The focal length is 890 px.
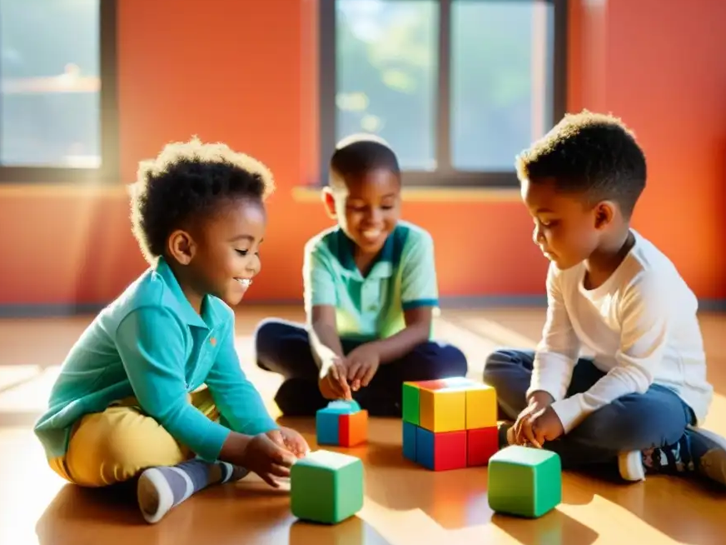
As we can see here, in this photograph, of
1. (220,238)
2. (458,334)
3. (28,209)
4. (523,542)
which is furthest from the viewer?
(28,209)

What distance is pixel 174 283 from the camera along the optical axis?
132 cm

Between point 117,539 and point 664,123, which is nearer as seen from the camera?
point 117,539

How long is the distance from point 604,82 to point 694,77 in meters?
0.43

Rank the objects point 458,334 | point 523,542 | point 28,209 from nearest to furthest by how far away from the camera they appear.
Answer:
point 523,542
point 458,334
point 28,209

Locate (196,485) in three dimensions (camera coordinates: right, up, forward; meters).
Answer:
(-0.25, -0.31, 1.33)

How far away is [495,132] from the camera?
5811 mm

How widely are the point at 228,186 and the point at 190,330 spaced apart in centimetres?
22

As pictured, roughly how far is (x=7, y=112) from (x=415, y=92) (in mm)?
2148

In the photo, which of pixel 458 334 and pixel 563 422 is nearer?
pixel 563 422

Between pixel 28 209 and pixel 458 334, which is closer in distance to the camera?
pixel 458 334

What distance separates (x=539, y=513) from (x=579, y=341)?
481mm

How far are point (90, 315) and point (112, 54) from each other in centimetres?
120

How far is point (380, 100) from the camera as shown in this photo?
537 centimetres

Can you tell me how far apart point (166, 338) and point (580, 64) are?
3.57 metres

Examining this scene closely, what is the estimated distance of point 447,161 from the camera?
4.40m

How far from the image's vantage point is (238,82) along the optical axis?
164 inches

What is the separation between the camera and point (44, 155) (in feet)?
14.6

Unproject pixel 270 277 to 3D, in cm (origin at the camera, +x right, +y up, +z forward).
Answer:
(-43, -3, 420)

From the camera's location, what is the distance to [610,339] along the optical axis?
154cm

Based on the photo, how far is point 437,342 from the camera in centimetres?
197

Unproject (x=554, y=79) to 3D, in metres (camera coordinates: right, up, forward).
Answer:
(0.96, 0.97, 4.46)

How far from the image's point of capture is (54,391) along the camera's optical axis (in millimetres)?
1376
